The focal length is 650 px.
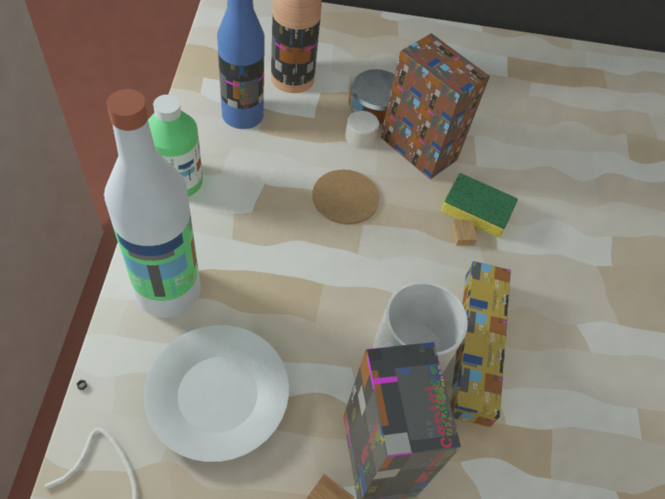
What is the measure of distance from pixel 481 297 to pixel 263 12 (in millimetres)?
611

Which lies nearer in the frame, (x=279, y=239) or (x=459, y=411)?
(x=459, y=411)

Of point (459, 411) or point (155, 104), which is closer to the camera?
point (459, 411)

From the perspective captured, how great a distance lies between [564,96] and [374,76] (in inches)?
12.26

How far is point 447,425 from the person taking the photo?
53.1cm

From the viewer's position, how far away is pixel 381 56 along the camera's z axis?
1.04 meters

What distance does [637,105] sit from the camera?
1.03 m

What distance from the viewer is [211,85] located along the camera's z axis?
37.98 inches

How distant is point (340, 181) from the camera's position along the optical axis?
88.2 cm

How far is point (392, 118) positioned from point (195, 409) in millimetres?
463

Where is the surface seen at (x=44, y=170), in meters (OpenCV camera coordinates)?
(-0.596, -0.164, 1.348)

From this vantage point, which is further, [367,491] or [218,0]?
[218,0]

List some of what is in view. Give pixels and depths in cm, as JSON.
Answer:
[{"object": "bottle", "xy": [150, 214], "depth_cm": 59.3}, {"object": "sponge", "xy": [480, 205], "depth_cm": 85.4}, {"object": "can", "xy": [371, 92], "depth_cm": 93.9}]

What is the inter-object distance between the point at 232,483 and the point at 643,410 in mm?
469

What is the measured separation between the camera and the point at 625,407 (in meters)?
0.75

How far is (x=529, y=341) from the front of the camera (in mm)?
781

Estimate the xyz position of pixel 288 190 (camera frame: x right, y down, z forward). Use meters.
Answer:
(-0.059, -0.078, 0.870)

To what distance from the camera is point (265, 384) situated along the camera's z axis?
0.71 m
